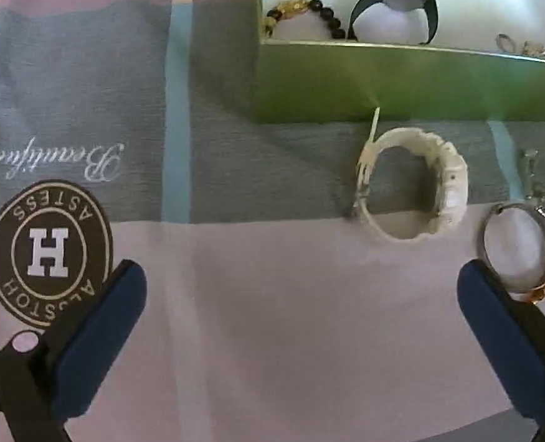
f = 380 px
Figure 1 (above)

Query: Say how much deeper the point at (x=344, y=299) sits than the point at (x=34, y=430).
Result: 13.9cm
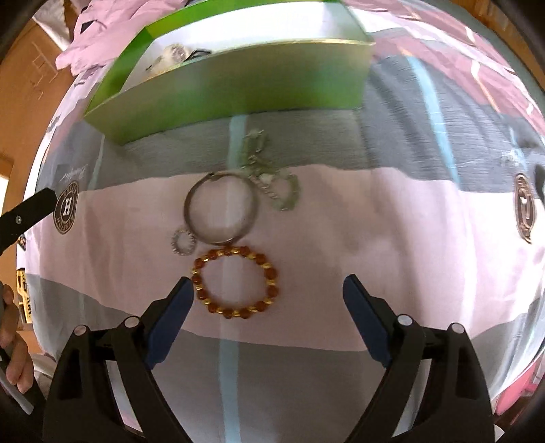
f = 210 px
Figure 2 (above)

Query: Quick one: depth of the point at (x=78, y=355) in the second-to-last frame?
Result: 7.6cm
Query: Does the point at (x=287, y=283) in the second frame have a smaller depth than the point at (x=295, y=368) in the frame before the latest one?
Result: Yes
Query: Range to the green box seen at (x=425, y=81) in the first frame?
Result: 17.4cm
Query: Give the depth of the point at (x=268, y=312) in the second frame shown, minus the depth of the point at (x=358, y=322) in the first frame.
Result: -5.2cm
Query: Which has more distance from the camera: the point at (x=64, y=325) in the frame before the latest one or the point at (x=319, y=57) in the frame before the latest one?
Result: The point at (x=319, y=57) in the frame before the latest one
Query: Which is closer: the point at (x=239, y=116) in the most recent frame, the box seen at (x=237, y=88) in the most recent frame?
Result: The box seen at (x=237, y=88) in the most recent frame
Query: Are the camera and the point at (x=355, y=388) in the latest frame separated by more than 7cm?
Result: Yes
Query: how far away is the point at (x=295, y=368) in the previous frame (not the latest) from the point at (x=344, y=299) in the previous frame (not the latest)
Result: 4.3cm
